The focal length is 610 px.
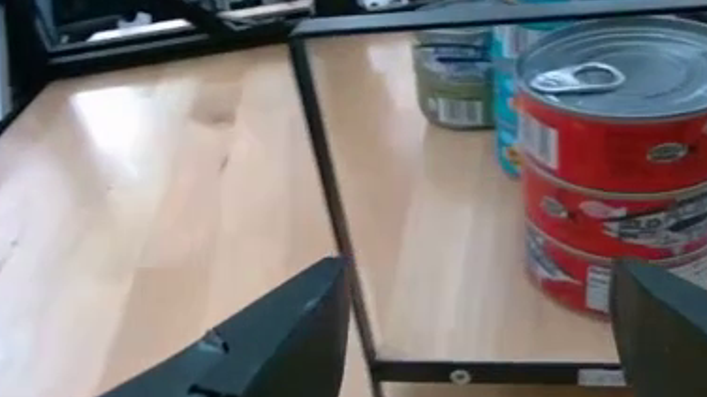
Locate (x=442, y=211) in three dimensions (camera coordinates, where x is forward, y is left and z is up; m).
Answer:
(0.323, -0.048, -0.007)

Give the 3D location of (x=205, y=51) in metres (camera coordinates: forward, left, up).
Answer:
(0.770, 0.179, 0.181)

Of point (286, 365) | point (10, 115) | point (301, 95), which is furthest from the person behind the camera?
point (10, 115)

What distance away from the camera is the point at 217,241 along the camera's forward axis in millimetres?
416

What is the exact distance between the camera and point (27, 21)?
28.98 inches

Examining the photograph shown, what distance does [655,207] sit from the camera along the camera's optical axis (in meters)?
0.20

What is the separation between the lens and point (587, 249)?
0.740ft

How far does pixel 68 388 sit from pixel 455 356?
8.15 inches

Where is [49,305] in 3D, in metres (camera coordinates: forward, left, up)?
(0.390, 0.181, -0.064)

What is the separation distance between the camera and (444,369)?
24.1cm

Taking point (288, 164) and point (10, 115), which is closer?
point (288, 164)

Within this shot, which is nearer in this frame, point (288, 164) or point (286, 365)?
point (286, 365)

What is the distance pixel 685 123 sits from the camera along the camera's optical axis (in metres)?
0.19

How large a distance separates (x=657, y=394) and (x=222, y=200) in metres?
0.40

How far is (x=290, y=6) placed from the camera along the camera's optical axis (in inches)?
32.26

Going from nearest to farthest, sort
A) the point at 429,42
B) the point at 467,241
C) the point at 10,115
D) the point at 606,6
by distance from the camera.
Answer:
the point at 606,6 → the point at 467,241 → the point at 429,42 → the point at 10,115

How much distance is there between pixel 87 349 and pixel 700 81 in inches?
12.94

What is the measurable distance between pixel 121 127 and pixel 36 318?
27.0 centimetres

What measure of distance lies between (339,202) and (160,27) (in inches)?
27.50

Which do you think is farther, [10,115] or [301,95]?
[10,115]

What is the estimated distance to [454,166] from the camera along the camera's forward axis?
0.36 m

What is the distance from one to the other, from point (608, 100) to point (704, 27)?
6.4 cm

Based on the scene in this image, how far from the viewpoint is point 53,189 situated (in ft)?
1.72
